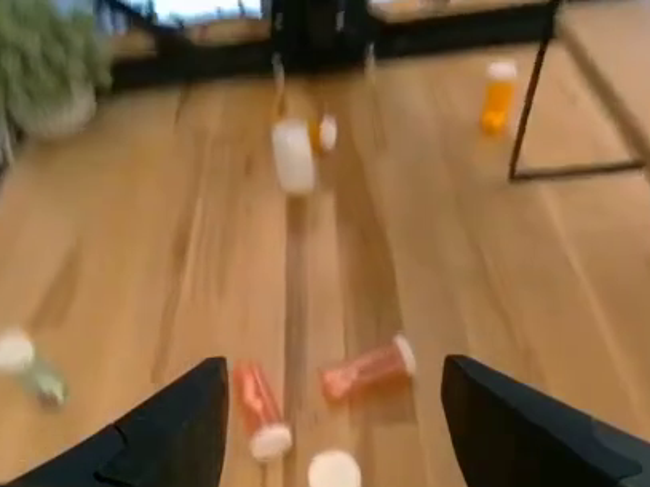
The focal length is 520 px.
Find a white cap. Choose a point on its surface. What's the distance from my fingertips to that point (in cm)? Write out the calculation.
Where the fingertips would meet: pixel (345, 375), depth ≈ 10.9 cm
White cap: pixel (336, 473), depth ≈ 25.8 cm
Ahead = object depth − fingertip depth = 25.8 − 10.9 = 14.9 cm
Right of the fingertips ≈ 1.0 cm
Down from the fingertips ≈ 7.4 cm
Distance = √(ahead² + right² + down²) = √(14.9² + 1.0² + 7.4²) = 16.7 cm
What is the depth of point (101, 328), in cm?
41.0
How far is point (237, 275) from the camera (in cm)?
42.8
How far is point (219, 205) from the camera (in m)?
0.486
